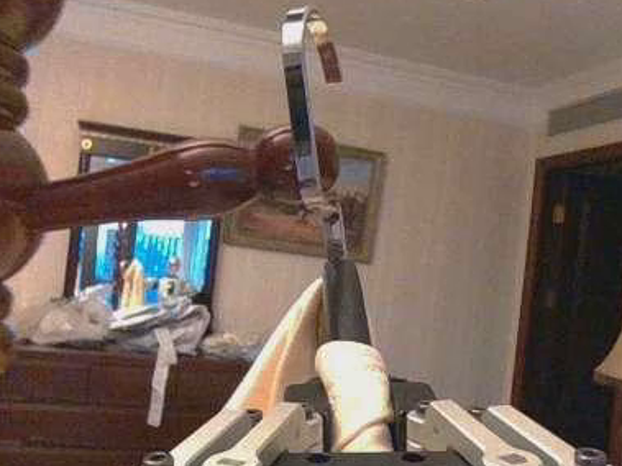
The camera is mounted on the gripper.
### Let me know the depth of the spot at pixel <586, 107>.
About 3.48 metres

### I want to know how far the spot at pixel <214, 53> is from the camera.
About 3.35 metres

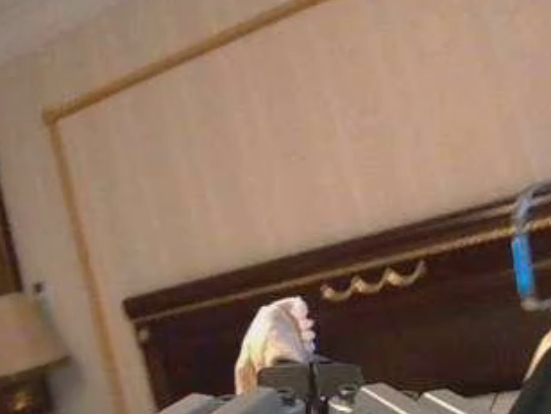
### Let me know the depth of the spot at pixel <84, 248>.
About 2.81 metres

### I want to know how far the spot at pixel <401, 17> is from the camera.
About 2.18 metres

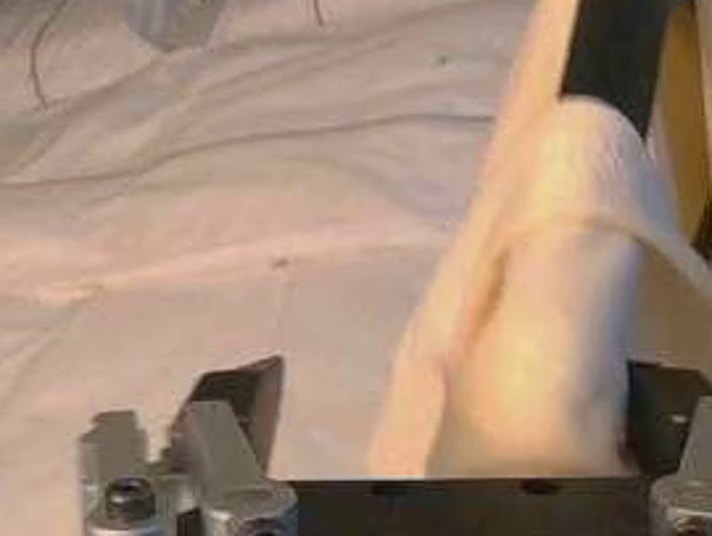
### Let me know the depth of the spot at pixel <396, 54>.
About 1.36 metres

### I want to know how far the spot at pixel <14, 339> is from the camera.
About 1.24 metres

